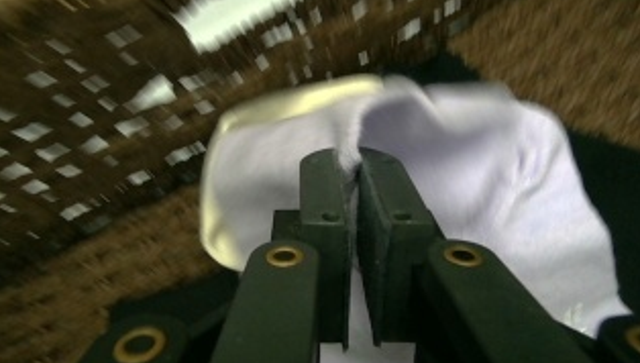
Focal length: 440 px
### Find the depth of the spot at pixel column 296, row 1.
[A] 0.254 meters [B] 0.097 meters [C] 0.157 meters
C

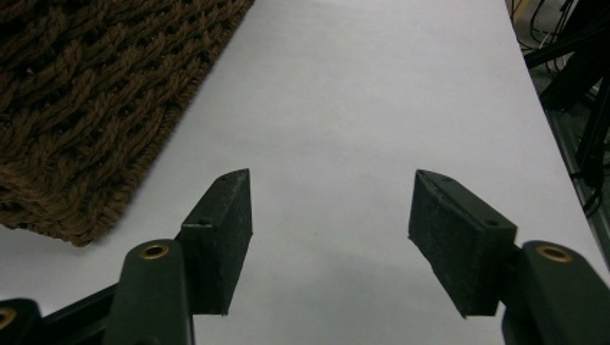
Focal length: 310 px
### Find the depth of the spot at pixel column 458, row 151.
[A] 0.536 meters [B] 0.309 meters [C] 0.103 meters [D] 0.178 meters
D

